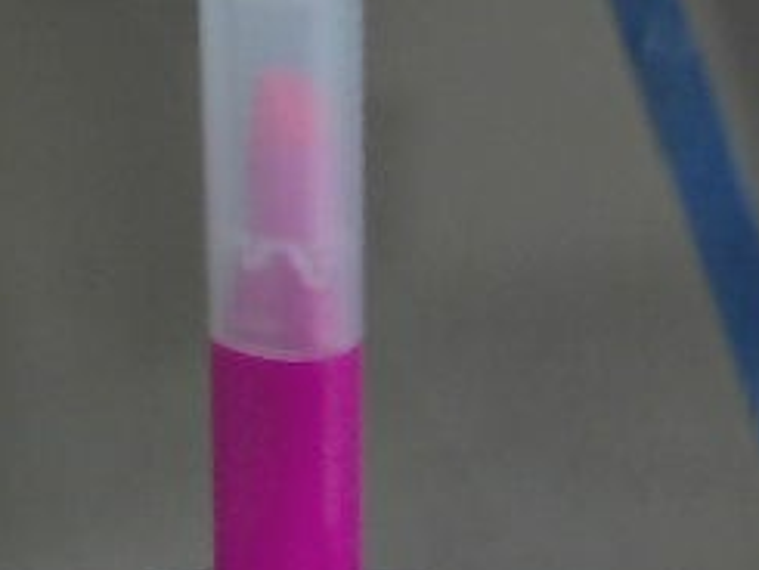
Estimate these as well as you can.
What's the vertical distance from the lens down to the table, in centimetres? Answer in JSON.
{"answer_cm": 21.3}

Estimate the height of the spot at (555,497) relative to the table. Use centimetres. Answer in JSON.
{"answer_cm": 0.0}

